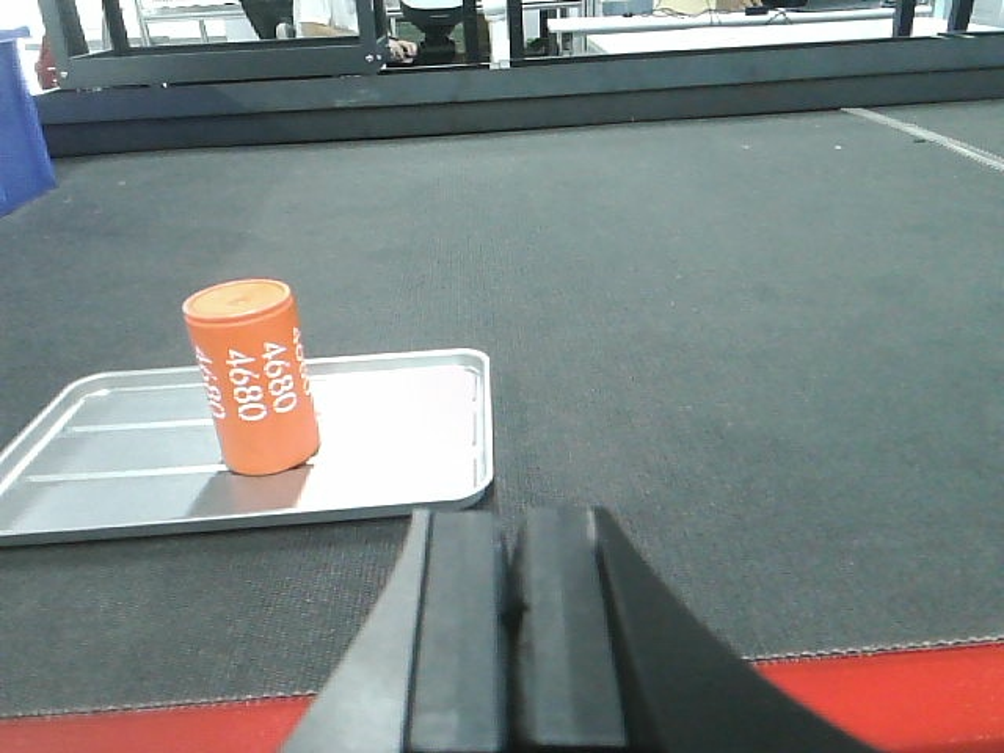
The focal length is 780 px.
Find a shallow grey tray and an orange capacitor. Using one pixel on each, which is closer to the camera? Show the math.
Shallow grey tray: at (116, 461), depth ≈ 38.1 cm
Orange capacitor: at (242, 322), depth ≈ 33.4 cm
Comparison: 33.4 < 38.1
Closer to the camera: orange capacitor
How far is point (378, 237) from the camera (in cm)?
67.3
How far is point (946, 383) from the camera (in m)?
0.406
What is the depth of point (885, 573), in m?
0.290
